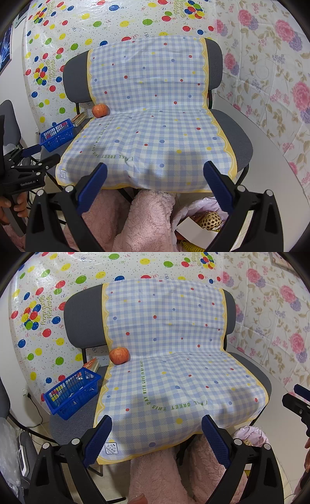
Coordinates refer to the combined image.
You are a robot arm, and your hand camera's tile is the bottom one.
### Based on this photo, what's the distance between the grey chair seen at x=83, y=318 and the pink-lined trash bag seen at x=251, y=435 (centimetres)? Tell me briefly.
About 90.5 centimetres, straight-line.

### Along the viewing direction, how far away is the grey chair seen at x=83, y=318 (centimetres)? Tell me briefly.
Looks like 36.3 centimetres.

### Please give distance of the red apple seen at x=119, y=355 from the blue-and-white checked cloth seen at x=174, y=368. (in centimetres) Tell me briefly.
Estimated: 21.3 centimetres.

### What distance separates point x=250, y=439 from point x=166, y=404 (centimetres)? Tell me briefly.
Around 50.9 centimetres, point to point.

### If I'm looking through this camera, how far away is the blue-and-white checked cloth seen at x=174, y=368 (centimetres)? Answer in a sentence.
It's about 41.1 centimetres away.

### depth of the pink-lined trash bag seen at x=251, y=435
(in centimetres) Answer in a sentence.
I'd estimate 38.9 centimetres.

### What distance separates the red apple seen at x=119, y=355 from the camera (centimetres)? Tell me briefly.
Approximately 43.2 centimetres.

